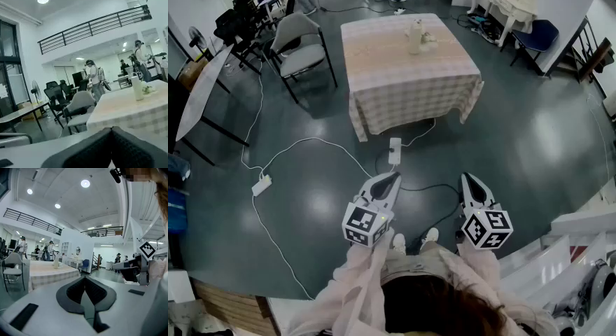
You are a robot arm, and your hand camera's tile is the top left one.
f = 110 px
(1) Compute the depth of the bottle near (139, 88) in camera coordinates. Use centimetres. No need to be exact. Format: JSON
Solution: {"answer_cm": 77}
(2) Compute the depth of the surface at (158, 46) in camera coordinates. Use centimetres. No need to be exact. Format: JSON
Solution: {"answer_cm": 506}
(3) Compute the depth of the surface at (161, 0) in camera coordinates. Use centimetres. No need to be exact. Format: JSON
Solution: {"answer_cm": 272}
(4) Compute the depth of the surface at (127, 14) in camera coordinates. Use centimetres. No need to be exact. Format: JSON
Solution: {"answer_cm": 465}
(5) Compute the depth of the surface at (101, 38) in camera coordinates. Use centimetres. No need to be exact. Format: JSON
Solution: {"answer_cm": 515}
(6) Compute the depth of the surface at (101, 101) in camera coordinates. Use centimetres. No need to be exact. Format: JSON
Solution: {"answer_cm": 112}
